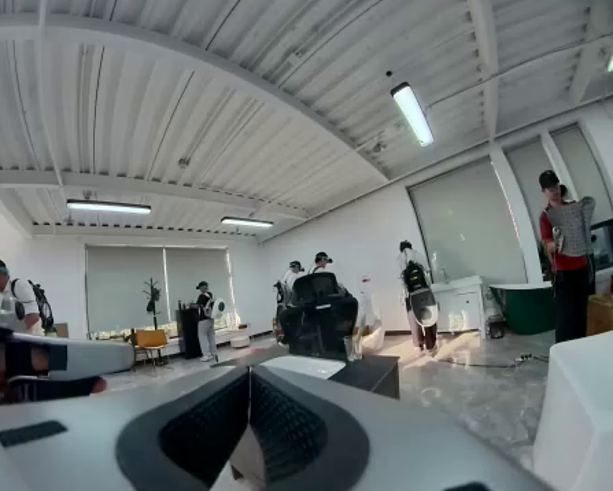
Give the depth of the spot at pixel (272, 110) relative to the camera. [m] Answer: Roughly 1.951 metres
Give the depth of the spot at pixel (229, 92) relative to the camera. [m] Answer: Roughly 1.576 metres
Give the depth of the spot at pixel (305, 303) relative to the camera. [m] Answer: Roughly 1.221 metres
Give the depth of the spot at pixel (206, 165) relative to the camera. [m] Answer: Roughly 2.432 metres
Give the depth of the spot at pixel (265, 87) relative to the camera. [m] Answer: Roughly 1.524 metres
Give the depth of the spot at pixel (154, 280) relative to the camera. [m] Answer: Roughly 3.627 metres
